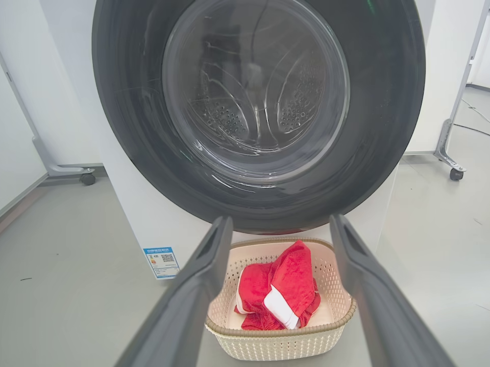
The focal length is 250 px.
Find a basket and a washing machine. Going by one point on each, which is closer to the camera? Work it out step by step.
Basket: pixel (248, 344), depth ≈ 40.1 cm
Washing machine: pixel (205, 128), depth ≈ 46.8 cm
Depths: 40.1 < 46.8
Closer: basket
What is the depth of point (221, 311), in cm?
50.1
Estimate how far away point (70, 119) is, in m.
0.948
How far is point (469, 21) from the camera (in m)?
0.873
